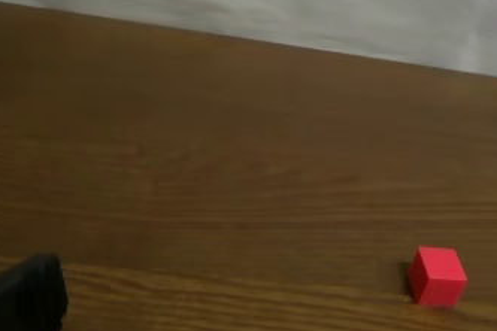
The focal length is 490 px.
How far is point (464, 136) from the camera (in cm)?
51.2
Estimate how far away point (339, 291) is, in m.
0.309
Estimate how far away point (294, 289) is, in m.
0.305
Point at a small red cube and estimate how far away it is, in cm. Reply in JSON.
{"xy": [439, 278], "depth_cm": 29.8}
